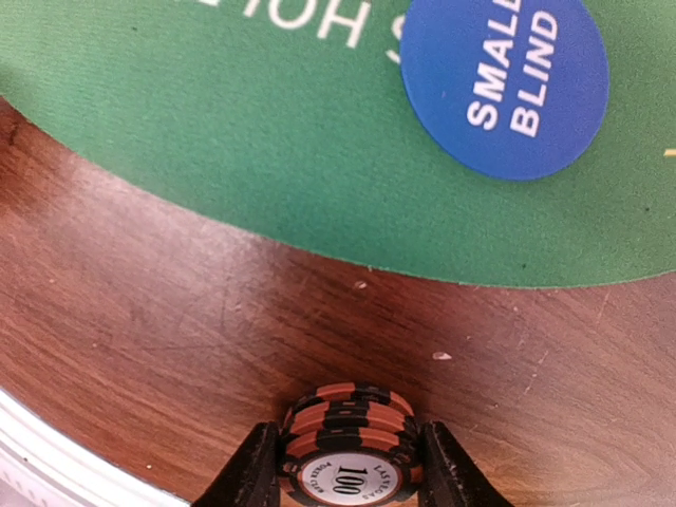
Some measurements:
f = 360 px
Q: The surface at (510,414) — depth? Spell it out.
A: ten centimetres
Q: What's the length of the vector from the surface at (86,137) to the surface at (639,284)? Spell it out.
A: sixteen centimetres
Q: Let me check the distance from the surface at (353,340) to the surface at (510,414). Spell it out.
A: six centimetres
Q: Could you estimate how far the surface at (86,137) is from the camera? Spell it out.
A: seven centimetres
Q: Length of the straight line joining the surface at (154,292) and the surface at (107,113)? Spell it out.
A: five centimetres
Q: What is the distance between the camera and the surface at (353,340)? Spell it out.
A: nine centimetres
